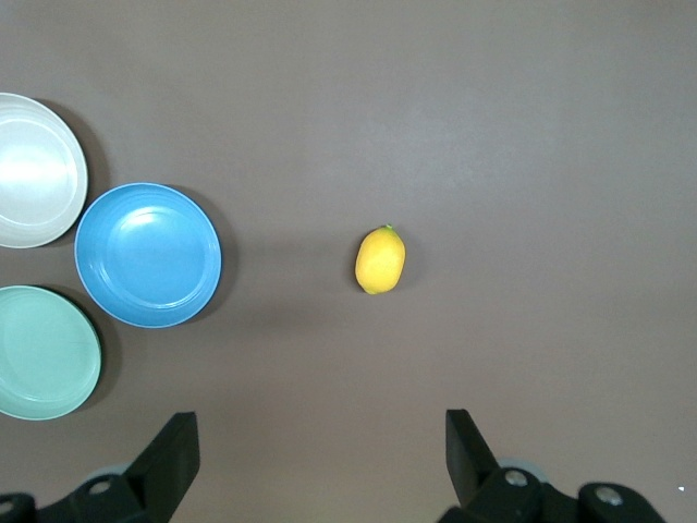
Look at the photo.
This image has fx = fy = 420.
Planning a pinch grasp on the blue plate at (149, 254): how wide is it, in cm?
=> 19.9 centimetres
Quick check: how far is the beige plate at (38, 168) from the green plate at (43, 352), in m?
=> 0.262 metres
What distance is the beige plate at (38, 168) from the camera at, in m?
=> 0.570 metres
